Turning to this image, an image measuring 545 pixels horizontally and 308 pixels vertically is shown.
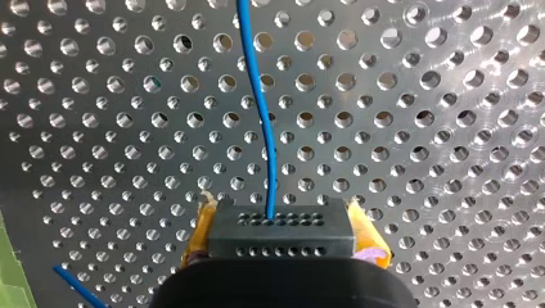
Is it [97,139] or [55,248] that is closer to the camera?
[97,139]

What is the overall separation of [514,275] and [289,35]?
201 mm

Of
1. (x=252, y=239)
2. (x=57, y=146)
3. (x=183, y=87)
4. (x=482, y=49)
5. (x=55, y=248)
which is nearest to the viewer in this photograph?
(x=252, y=239)

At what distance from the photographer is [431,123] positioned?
7.87 inches

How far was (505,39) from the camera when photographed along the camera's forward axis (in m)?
0.177

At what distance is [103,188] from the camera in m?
0.239

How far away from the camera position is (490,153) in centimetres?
20.5

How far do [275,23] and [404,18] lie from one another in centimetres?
5.9

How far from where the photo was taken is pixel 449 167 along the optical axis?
0.210m

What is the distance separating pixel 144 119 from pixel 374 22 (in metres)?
0.130

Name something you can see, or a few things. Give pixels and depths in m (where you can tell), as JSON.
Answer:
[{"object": "perforated metal table", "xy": [451, 128], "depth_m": 0.200}, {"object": "thin blue cable", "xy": [266, 122]}]

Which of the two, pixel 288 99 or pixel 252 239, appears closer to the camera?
pixel 252 239

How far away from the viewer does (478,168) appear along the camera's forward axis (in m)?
0.211

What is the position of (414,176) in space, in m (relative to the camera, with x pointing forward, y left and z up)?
(0.214, -0.078, -0.006)

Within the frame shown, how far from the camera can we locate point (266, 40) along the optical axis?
7.50 inches

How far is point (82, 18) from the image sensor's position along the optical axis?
19.1 cm

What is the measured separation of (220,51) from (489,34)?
126 millimetres

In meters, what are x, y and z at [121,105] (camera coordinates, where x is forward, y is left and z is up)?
(0.212, 0.083, 0.032)
